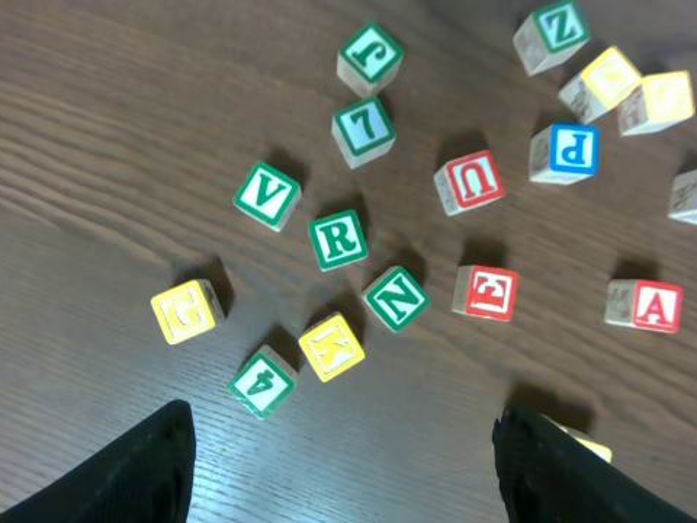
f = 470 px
<question>When the yellow block near x=610, y=74 is dragged toward the photo's centre, which side of it trails, right or left?</question>
<answer>right</answer>
<question>Someone behind the camera has a finger on the yellow cube near x=188, y=311. Should I tell them to slide it left or right to reach the yellow block near x=610, y=74?</question>
<answer>right</answer>
<question>Compared with the right side of the image, does the left side show more or less of the yellow cube near x=188, y=311?</question>
<answer>more</answer>
